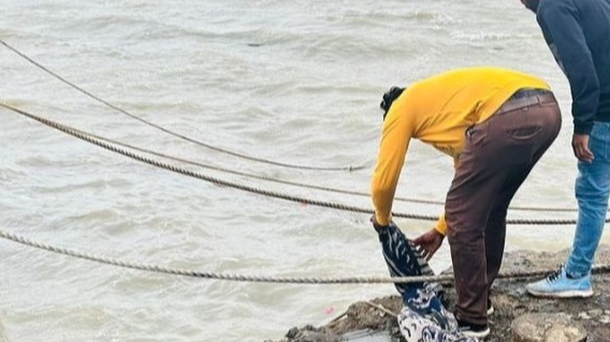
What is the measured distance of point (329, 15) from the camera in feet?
80.1

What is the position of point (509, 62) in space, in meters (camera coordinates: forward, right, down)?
(18.31, 4.33, -2.32)

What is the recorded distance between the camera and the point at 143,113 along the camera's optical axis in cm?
1338

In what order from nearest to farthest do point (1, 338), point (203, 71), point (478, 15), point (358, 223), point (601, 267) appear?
point (601, 267)
point (1, 338)
point (358, 223)
point (203, 71)
point (478, 15)

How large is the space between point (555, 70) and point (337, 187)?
882cm

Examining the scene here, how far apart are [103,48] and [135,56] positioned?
1207 millimetres

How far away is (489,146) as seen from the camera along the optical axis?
11.6 ft

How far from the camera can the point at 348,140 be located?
37.8ft

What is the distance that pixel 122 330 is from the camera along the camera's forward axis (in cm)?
631

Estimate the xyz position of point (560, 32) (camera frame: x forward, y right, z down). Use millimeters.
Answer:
(3772, 1121, -615)

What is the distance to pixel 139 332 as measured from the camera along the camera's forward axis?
626 cm

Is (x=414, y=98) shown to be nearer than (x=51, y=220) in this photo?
Yes

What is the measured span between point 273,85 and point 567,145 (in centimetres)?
591

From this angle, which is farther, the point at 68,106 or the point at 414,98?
the point at 68,106

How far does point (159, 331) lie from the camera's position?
6269 mm

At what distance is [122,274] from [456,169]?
4140 mm

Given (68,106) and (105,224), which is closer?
(105,224)

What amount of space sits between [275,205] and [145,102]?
18.6 ft

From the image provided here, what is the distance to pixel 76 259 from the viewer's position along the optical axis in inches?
301

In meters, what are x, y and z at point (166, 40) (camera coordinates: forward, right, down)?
(20.11, -2.95, -2.87)

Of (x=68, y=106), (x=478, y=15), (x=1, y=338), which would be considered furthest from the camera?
(x=478, y=15)

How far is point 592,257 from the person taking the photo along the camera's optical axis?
4.24 m

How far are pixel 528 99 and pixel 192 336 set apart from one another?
135 inches
